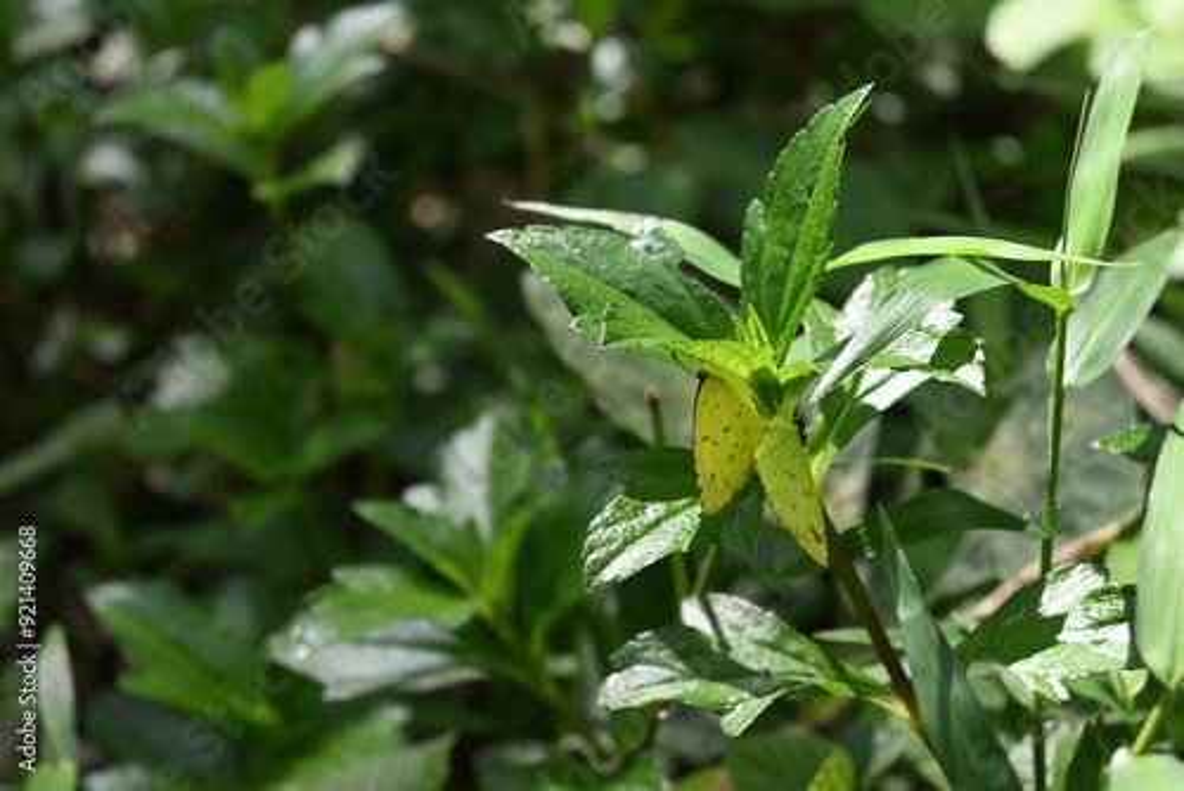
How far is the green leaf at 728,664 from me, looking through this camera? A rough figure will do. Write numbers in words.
three hundred three millimetres
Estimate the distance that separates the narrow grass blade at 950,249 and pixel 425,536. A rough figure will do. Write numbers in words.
one hundred forty-three millimetres
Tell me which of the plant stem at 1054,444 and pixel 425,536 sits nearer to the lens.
the plant stem at 1054,444
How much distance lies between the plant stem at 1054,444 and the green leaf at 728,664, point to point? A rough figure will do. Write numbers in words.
sixty-four millimetres
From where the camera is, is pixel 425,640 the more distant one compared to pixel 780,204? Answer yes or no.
yes
